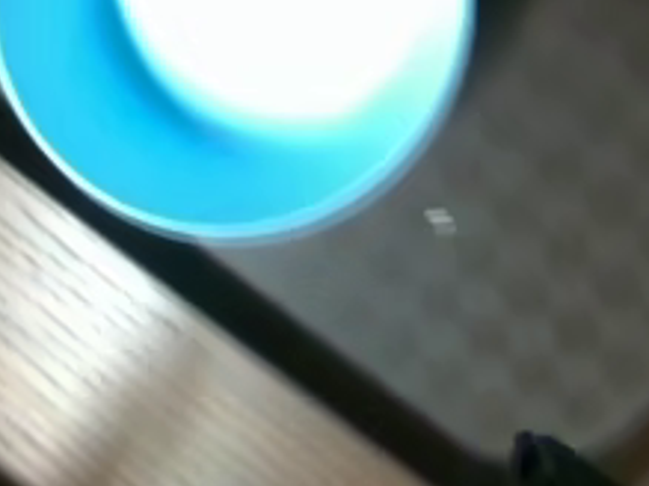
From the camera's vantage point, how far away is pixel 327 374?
0.30 meters

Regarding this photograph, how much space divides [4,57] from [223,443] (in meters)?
0.15

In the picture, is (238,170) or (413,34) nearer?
(413,34)

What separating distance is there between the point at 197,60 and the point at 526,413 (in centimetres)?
14.2

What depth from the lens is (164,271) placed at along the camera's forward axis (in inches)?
11.51

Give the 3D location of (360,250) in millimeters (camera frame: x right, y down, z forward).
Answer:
(9, 2, 291)

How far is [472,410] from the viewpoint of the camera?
301 millimetres

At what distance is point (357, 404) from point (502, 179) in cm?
8.1

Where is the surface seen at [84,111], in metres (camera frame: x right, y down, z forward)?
(-0.066, -0.036, 0.258)

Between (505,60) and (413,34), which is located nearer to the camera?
(413,34)

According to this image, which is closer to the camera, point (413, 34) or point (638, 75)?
point (413, 34)

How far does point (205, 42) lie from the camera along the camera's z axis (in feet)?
0.90

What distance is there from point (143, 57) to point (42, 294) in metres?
0.09

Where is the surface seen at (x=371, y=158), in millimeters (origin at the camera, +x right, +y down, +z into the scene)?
(11, -21, 239)

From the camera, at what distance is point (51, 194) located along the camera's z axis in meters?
0.30

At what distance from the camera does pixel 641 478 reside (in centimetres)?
29.4

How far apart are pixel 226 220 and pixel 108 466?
127mm

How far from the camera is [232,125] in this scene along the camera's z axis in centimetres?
27.6

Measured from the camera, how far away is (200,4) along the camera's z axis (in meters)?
0.27

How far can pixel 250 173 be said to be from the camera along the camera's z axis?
0.26 metres

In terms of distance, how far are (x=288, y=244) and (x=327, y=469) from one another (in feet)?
0.25
